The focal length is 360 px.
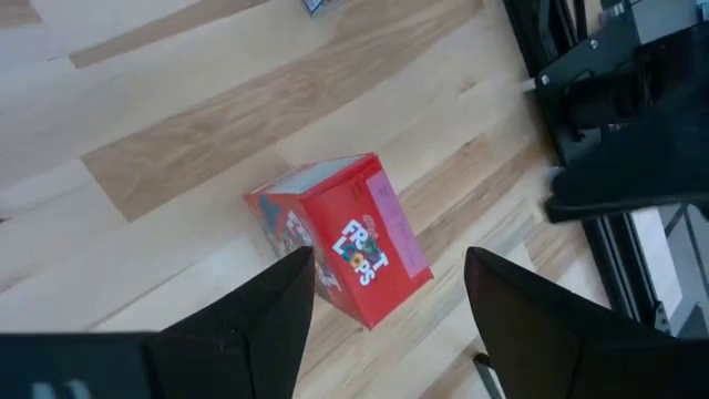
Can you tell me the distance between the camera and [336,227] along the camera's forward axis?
0.158 m

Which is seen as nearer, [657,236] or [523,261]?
[523,261]

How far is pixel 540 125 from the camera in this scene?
40.9 cm

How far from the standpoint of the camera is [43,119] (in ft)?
0.651

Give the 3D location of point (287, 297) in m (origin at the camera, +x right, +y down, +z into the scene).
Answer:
(-0.015, 0.020, 0.076)

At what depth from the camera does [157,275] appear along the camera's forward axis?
0.228 meters

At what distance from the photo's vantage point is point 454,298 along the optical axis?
35.4 cm

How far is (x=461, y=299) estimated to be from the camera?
35.8 centimetres

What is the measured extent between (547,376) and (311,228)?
11.2 centimetres

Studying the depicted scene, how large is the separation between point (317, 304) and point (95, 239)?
0.509ft

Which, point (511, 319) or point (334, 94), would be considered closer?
point (511, 319)

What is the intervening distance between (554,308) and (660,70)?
1.270ft

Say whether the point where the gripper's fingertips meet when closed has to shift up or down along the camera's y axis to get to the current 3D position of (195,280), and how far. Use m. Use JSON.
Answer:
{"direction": "down", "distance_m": 0.034}

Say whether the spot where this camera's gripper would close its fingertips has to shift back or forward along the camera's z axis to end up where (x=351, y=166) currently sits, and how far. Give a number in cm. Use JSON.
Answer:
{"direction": "forward", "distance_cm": 5.6}

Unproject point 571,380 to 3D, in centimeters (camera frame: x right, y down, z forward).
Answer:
(3.7, 3.1, 6.1)

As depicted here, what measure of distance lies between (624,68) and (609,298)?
30.6cm

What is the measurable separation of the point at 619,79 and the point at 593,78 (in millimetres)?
30

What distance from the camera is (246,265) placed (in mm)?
255

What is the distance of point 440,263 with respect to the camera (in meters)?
0.344

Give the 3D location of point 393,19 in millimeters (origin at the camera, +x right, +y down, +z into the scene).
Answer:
(33, -161, 312)

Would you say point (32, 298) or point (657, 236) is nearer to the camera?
point (32, 298)

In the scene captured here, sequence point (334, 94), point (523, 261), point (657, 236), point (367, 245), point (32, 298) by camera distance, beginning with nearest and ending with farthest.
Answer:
1. point (367, 245)
2. point (32, 298)
3. point (334, 94)
4. point (523, 261)
5. point (657, 236)

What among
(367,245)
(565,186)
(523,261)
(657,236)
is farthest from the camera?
(657,236)

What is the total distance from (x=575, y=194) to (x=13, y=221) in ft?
0.891

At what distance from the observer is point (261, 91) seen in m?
0.258

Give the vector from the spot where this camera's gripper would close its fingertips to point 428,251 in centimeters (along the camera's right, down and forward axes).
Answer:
(5.7, 2.7, 22.7)

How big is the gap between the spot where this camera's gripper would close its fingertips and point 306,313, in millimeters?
30
